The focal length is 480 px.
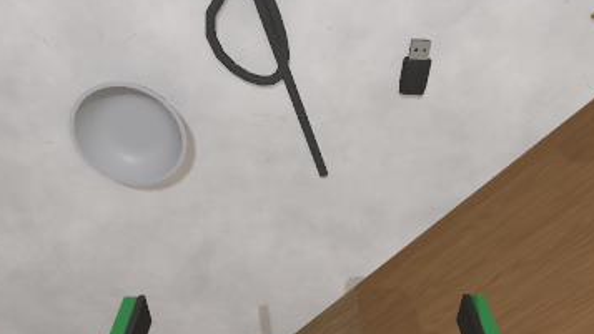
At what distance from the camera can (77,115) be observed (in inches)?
12.45

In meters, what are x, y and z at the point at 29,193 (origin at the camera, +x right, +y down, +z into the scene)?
(-0.207, 0.021, 0.372)

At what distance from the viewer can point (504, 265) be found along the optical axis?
29.46 inches

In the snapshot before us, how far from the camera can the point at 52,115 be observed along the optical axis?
0.337 metres

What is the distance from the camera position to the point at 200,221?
0.384 m

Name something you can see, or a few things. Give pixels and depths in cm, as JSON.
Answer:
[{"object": "plug", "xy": [416, 68], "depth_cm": 30.9}, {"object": "bowl", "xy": [127, 133], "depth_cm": 33.9}]

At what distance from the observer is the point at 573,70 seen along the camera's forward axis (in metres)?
0.316

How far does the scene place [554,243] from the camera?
69.9cm

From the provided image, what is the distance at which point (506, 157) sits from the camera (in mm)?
350

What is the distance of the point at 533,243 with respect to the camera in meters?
0.730

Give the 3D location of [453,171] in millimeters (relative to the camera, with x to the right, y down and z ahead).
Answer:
(116, 4, 357)
